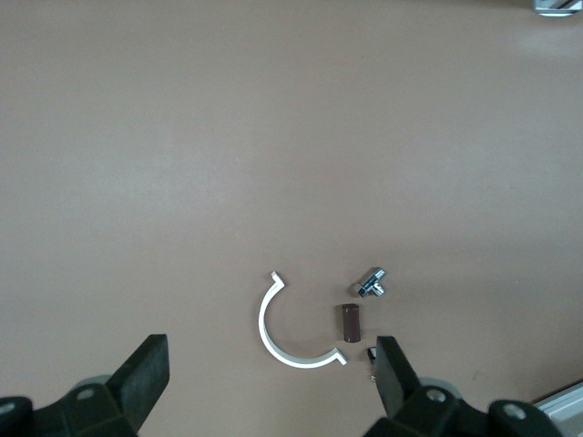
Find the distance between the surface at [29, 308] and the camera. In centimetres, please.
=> 61
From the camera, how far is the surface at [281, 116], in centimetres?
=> 61
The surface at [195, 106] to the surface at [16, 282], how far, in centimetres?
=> 43
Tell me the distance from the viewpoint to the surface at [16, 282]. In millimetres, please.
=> 605
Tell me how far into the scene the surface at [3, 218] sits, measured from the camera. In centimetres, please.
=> 60
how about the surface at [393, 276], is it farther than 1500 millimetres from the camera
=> Nope
